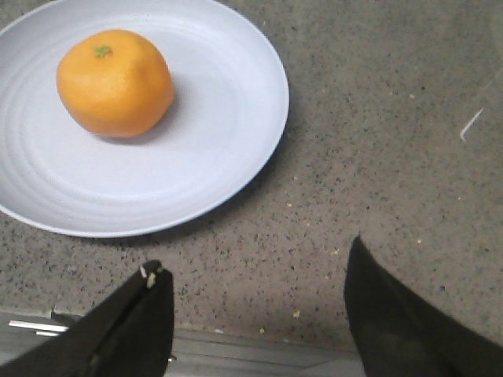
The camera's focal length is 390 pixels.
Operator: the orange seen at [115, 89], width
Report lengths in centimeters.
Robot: 7.1
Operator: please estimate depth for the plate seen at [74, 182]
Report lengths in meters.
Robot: 0.266
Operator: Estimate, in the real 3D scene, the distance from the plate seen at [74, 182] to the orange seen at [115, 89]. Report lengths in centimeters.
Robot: 7.4
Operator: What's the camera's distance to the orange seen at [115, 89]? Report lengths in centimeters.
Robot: 23.9
